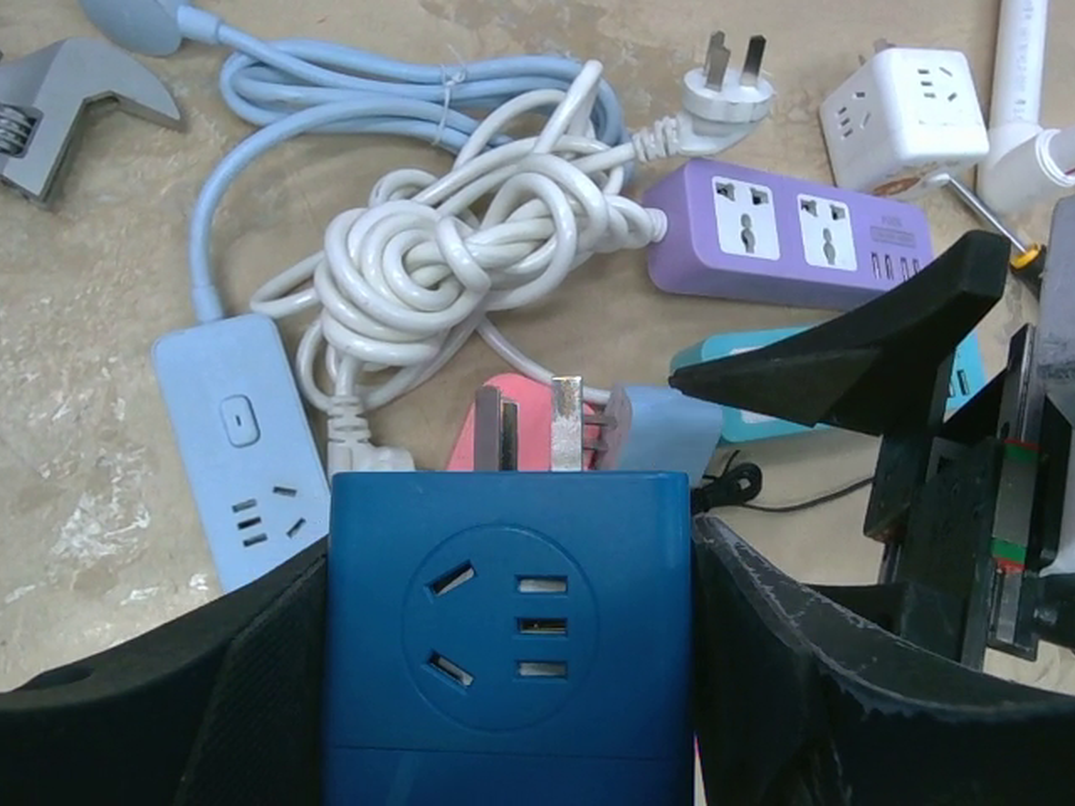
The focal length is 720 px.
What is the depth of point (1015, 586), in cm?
15.9
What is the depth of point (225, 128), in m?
0.300
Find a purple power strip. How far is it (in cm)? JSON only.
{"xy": [776, 239], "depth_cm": 31.3}
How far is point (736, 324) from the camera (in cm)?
35.9
